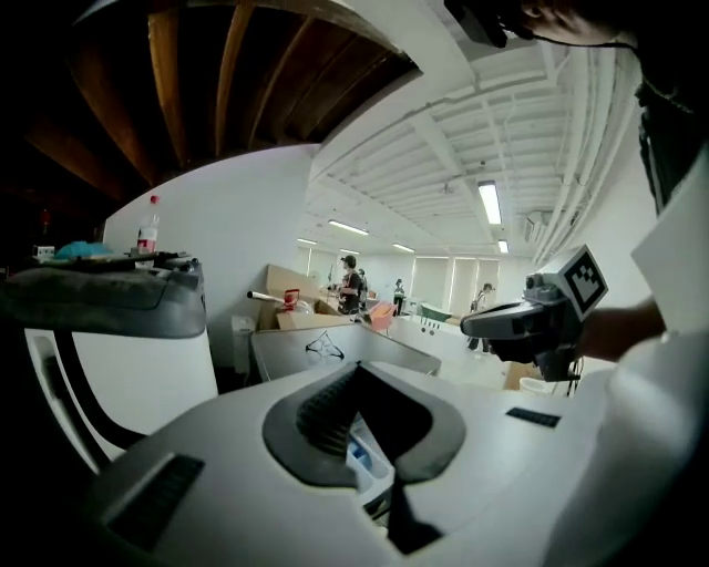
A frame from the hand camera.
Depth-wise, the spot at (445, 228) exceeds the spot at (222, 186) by 2.81 m.
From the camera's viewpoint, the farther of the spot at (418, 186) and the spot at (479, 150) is the spot at (418, 186).
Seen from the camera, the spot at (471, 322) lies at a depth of 0.18 m.
